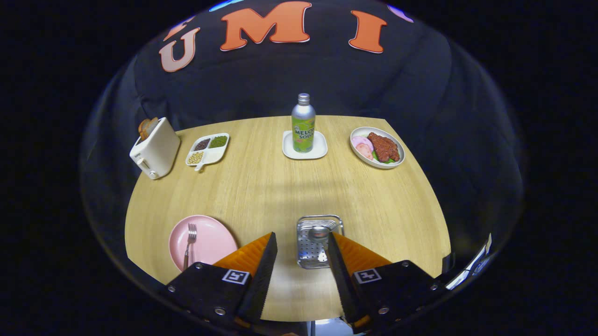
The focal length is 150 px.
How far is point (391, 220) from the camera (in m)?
0.306
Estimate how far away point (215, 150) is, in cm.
45.8
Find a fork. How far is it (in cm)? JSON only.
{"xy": [190, 240], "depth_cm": 26.4}
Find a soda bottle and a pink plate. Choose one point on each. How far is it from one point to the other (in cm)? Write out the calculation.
Soda bottle: pixel (303, 123), depth ≈ 35.3 cm
Pink plate: pixel (212, 240), depth ≈ 27.6 cm
Difference in the image plane ≈ 37.9 cm
Depth difference = 35.3 - 27.6 = 7.7 cm
Distance = √(difference in the image plane² + depth difference²) = √(37.9² + 7.7²) = 38.7 cm
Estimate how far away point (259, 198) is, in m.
0.360
